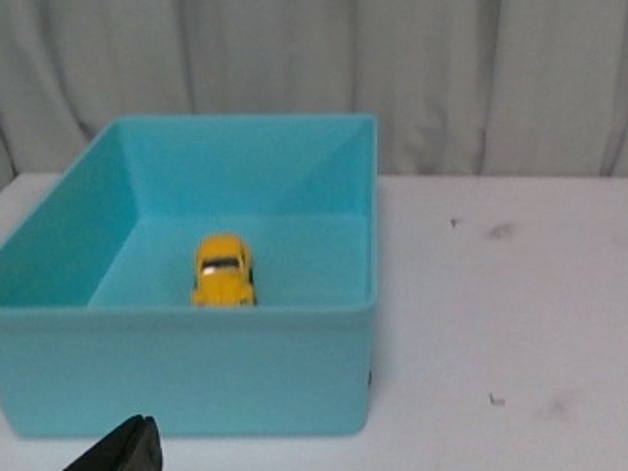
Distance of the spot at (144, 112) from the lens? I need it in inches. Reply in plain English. About 28.8 inches from the camera.
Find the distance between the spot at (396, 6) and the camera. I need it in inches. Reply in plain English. 25.9 inches.
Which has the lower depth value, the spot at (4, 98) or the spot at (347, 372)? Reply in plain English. Should be the spot at (347, 372).
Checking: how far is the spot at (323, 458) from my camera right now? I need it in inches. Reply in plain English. 17.6 inches, roughly.
